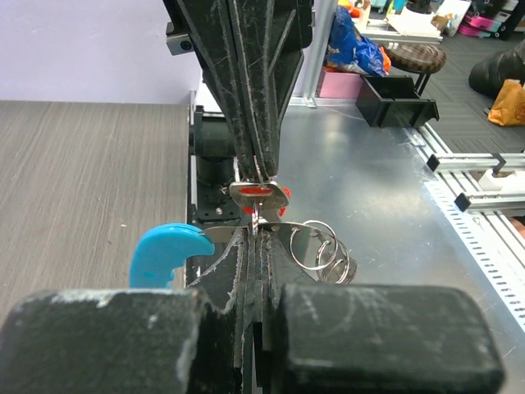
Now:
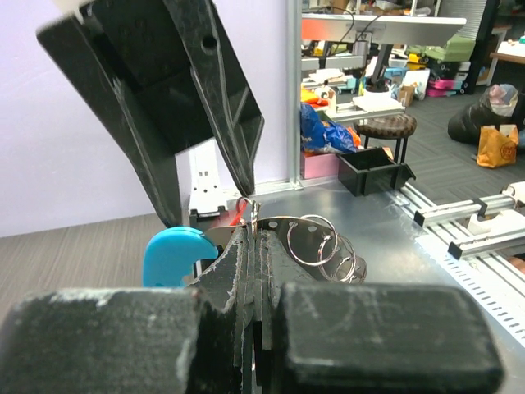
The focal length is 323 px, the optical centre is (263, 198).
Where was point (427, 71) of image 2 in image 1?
[468, 2]
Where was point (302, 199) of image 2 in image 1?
[312, 119]
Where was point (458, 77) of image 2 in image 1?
[499, 17]
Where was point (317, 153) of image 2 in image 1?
[340, 70]
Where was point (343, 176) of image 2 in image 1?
[361, 102]
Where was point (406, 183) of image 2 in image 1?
[426, 123]
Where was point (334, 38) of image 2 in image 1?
out of view
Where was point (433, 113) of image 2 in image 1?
[459, 54]
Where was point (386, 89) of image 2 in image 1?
[429, 11]
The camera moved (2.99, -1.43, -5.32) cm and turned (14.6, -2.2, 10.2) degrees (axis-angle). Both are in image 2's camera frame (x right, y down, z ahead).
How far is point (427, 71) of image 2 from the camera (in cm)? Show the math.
Same point in image 1: (468, 2)
Lens distortion: small
Corrected for the turn = (468, 2) rotated by (-14.6, 2.2, -10.2) degrees = (432, 69)
Shift in x = 432 - 427 = 5 px, too small to triangulate
Depth by eye ≈ 413.1 cm
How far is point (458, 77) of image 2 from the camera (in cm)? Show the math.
Same point in image 1: (499, 17)
Lens distortion: small
Corrected for the turn = (499, 17) rotated by (-14.6, 2.2, -10.2) degrees = (464, 75)
Shift in x = 464 - 458 = 6 px, too small to triangulate
Depth by eye ≈ 414.8 cm
